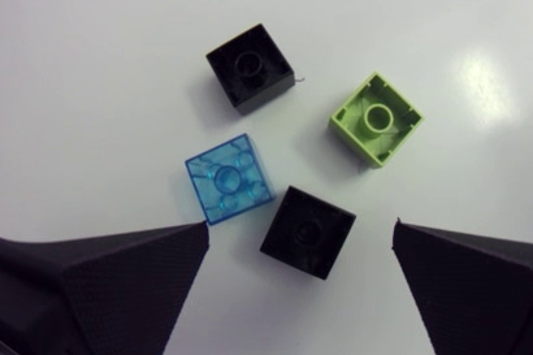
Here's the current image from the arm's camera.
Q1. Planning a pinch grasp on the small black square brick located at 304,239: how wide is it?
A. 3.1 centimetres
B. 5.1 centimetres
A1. A

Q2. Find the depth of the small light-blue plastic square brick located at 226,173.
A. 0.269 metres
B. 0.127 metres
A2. B

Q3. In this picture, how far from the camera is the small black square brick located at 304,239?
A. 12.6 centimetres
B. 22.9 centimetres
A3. A

